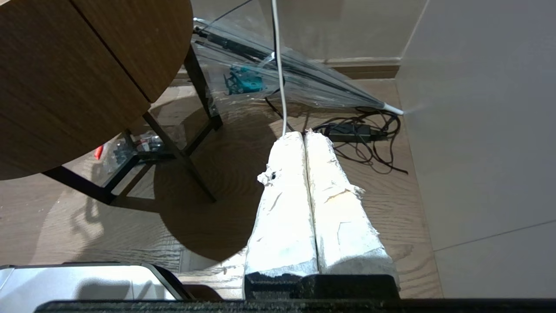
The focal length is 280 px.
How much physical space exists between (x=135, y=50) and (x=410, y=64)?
694mm

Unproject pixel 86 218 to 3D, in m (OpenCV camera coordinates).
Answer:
(-0.501, 0.156, 0.734)

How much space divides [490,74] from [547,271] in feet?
0.97

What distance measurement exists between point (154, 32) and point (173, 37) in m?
0.04

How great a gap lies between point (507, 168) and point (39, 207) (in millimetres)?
1051

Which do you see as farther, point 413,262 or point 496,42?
point 413,262

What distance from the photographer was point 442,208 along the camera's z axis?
609 millimetres

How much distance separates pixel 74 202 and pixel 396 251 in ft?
2.78

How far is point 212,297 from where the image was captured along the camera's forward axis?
25.69 inches

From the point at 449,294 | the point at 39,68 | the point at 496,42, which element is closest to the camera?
the point at 39,68

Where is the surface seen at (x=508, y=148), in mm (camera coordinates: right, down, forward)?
(348, -16, 411)

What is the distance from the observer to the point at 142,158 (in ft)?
2.51

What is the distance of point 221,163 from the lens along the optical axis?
77.7cm

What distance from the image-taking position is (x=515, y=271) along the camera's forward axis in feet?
1.34

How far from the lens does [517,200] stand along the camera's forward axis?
40.0cm

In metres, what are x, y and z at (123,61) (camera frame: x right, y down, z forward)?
(-0.151, -0.095, 0.273)

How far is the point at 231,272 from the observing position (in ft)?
2.18

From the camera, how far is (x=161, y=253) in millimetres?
689

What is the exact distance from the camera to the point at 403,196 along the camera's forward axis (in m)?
0.71

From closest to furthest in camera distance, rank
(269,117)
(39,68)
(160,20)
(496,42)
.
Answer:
(39,68) < (160,20) < (496,42) < (269,117)

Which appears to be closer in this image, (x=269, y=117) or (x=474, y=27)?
(x=474, y=27)

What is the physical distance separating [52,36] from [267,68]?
53.5cm

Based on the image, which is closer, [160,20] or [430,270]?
[160,20]
